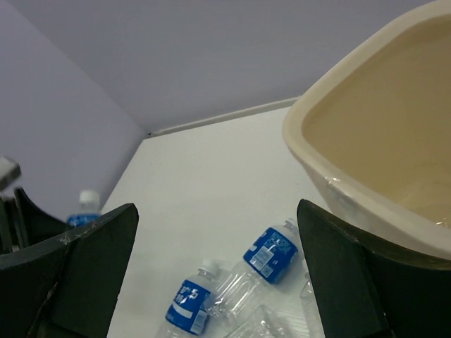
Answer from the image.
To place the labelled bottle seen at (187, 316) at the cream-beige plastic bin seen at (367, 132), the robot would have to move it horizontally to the right in the image.
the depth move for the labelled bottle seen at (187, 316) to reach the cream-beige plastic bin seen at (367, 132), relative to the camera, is closer
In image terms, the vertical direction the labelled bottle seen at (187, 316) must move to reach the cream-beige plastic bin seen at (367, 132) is up.
